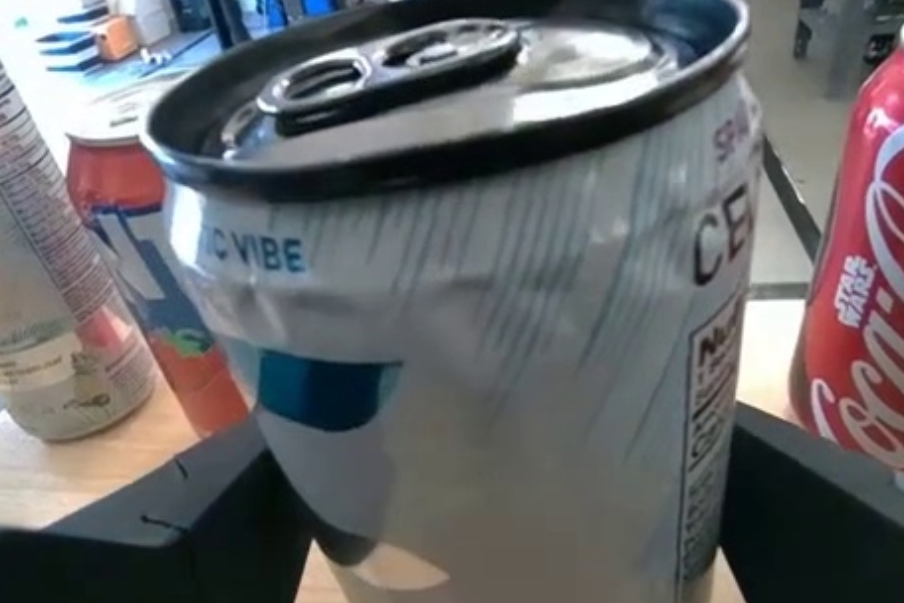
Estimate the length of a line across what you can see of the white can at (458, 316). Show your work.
Real size ≈ 5.4 cm
Edge pixels: (203, 316), (742, 316)
Apparent size = 742 - 203 = 539 px
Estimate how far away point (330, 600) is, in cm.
18.6
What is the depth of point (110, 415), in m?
0.246
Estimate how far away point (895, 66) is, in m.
0.151
